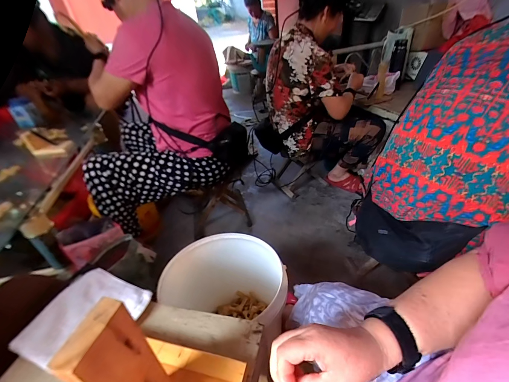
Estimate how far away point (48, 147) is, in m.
0.98
